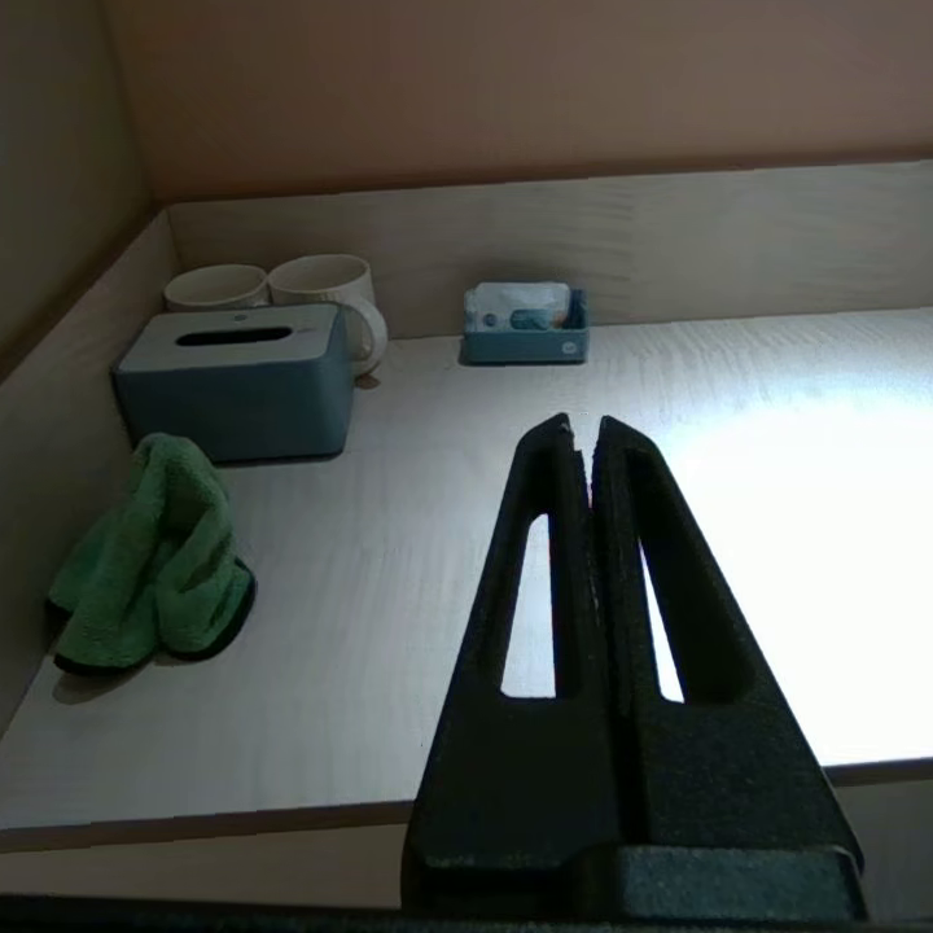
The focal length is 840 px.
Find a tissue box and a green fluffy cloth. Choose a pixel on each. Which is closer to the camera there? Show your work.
Tissue box: at (231, 377), depth: about 62.0 cm
Green fluffy cloth: at (157, 587), depth: about 49.6 cm
Depths: 49.6 < 62.0
Closer to the camera: green fluffy cloth
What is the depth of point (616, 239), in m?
0.794
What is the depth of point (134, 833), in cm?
42.1
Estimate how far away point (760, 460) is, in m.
0.645
